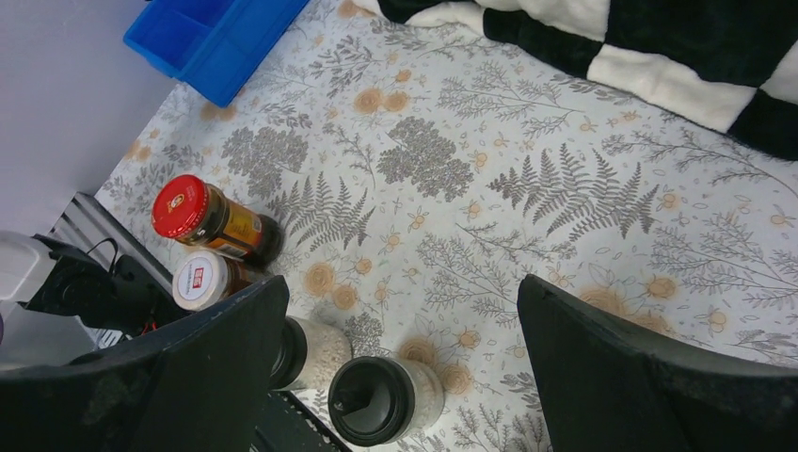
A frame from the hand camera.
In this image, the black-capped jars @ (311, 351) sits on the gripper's left.
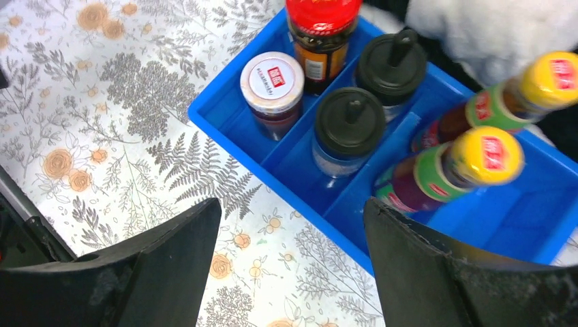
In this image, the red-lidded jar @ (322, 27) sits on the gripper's right.
